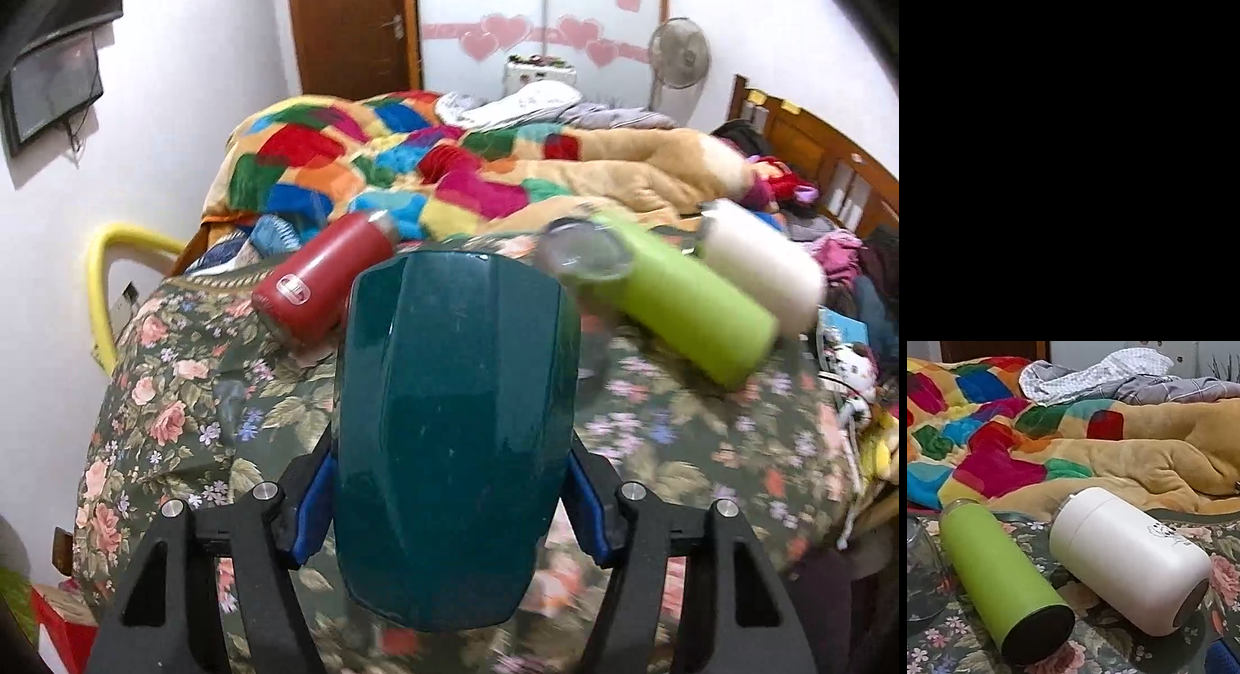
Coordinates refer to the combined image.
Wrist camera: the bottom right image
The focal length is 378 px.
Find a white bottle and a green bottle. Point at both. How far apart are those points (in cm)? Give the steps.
White bottle: at (1126, 559), depth ~ 28.6 cm
Green bottle: at (1003, 584), depth ~ 29.2 cm
Offset in the image plane ~ 9.8 cm
Depth offset = 29.2 - 28.6 = 0.6 cm
Total distance = sqrt(offset in the image plane**2 + depth offset**2) = sqrt(9.8**2 + 0.6**2) = 9.8 cm
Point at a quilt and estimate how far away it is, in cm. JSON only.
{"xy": [1057, 436], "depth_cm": 81.6}
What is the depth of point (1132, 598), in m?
0.282
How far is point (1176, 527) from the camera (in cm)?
49.0
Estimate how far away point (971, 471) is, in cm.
66.0
